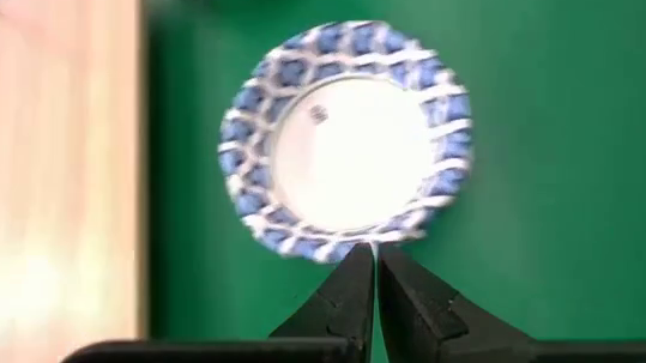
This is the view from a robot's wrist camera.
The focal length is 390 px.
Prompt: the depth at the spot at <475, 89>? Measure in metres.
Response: 0.310

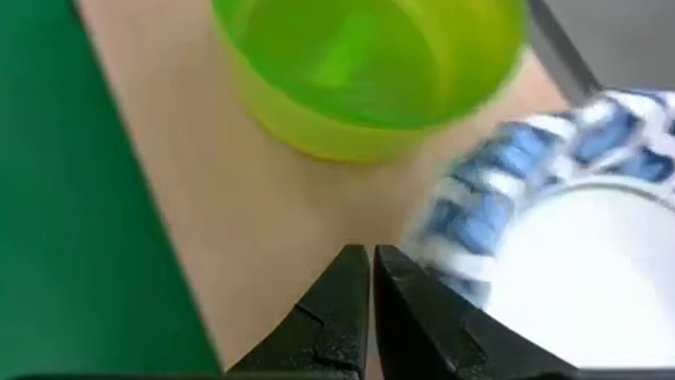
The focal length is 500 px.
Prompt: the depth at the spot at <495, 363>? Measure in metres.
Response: 0.062

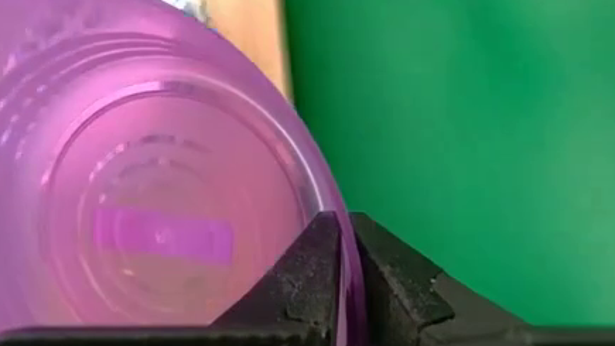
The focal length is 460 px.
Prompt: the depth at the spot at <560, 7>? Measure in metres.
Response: 0.298

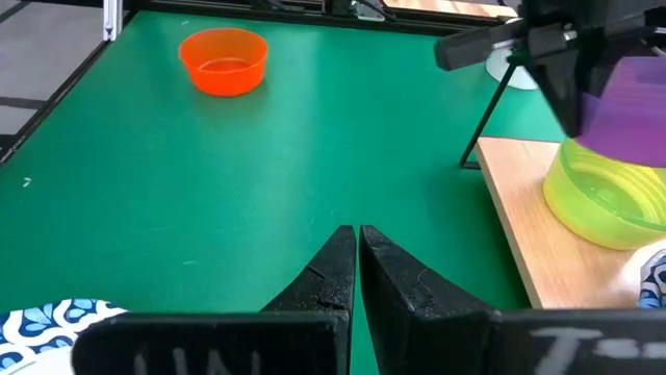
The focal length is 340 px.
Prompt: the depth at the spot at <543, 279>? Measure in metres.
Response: 0.263

